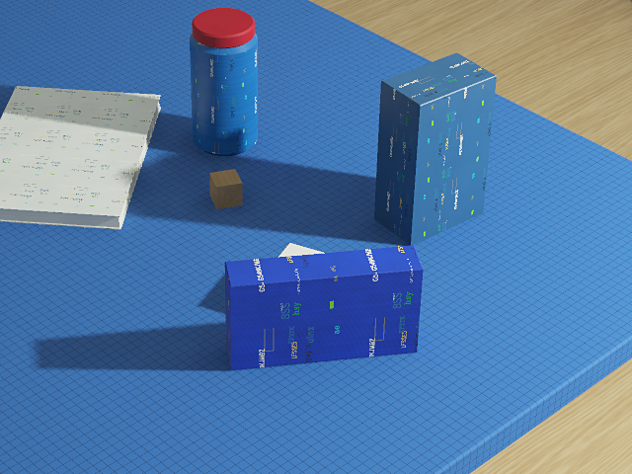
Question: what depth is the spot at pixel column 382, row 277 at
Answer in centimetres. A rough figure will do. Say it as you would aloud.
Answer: One hundred thirty-five centimetres

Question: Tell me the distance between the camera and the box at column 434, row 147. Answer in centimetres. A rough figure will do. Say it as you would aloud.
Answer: One hundred forty-nine centimetres

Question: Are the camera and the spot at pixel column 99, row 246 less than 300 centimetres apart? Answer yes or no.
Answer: Yes

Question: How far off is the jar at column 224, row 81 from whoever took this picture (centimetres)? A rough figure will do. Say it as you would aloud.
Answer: One hundred sixty-one centimetres

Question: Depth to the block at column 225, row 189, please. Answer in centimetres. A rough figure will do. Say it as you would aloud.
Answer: One hundred fifty-eight centimetres

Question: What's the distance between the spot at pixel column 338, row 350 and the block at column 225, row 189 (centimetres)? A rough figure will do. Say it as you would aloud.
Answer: Twenty-six centimetres

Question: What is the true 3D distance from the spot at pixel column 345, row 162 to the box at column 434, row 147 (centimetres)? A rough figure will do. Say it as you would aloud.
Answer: Nineteen centimetres

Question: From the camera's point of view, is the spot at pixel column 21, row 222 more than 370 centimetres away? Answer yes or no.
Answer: No

